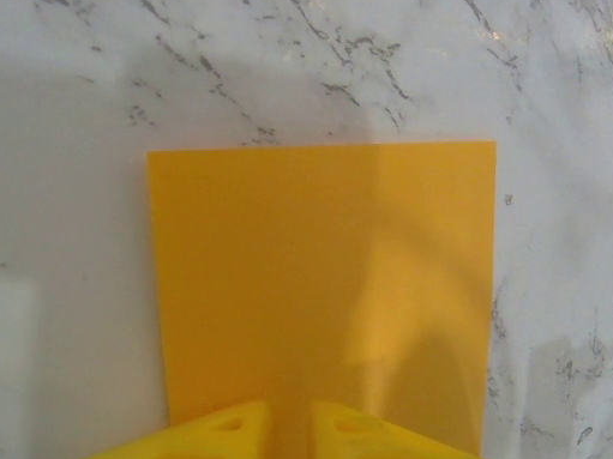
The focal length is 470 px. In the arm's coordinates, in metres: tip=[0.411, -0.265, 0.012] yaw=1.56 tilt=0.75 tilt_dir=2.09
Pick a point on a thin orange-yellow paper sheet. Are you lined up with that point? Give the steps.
Thin orange-yellow paper sheet: pixel (324, 271)
Where the gripper would land if lowered vertically: (286, 423)
Error right in the picture ~ 0.010 m
Error up in the picture ~ 0.031 m
Picture right, in the arm's axes = (cos(yaw), sin(yaw)) = (cos(1.56), sin(1.56)) = (0.011, 1.000)
Picture up, in the arm's axes = (-sin(yaw), cos(yaw)) = (-1.000, 0.011)
Move = error right * picture right + error up * picture up = 0.010 * (0.011, 1.000) + 0.031 * (-1.000, 0.011) = (-0.031, 0.010) m
Goal = tip + move = (0.411, -0.265) + (-0.031, 0.010) = (0.380, -0.255) m
Length of the move = sqrt((-0.031)**2 + 0.010**2) = 0.033 m
Lined up (within 0.02 m)? 0.033 >= 0.02, so no
